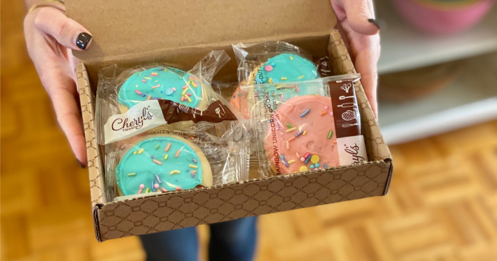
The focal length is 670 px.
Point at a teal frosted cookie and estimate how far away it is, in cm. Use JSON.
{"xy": [162, 166], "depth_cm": 54.6}
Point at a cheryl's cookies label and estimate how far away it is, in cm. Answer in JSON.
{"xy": [160, 117], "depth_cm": 56.2}
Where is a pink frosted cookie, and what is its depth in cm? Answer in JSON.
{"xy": [303, 136], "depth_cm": 55.7}
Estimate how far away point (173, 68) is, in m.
0.60
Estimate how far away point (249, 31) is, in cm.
60.3
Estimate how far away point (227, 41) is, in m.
0.60
